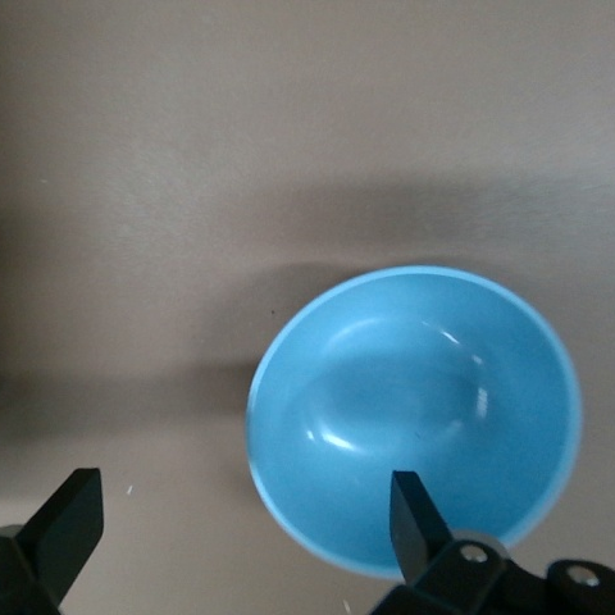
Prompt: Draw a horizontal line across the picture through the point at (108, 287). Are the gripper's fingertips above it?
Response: No.

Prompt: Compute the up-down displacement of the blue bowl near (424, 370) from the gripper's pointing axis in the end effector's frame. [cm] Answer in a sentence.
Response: To bring the jaws onto the blue bowl near (424, 370) vertically in the wrist view, the gripper should travel 2.8 centimetres up.

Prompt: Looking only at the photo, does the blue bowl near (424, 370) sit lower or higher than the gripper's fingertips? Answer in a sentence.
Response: In the photo, the blue bowl near (424, 370) appears higher than the gripper's fingertips.

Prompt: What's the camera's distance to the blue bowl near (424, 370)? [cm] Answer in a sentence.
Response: Relative to the camera, the blue bowl near (424, 370) sits at a depth of 23.7 centimetres.

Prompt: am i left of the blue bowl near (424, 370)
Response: Yes

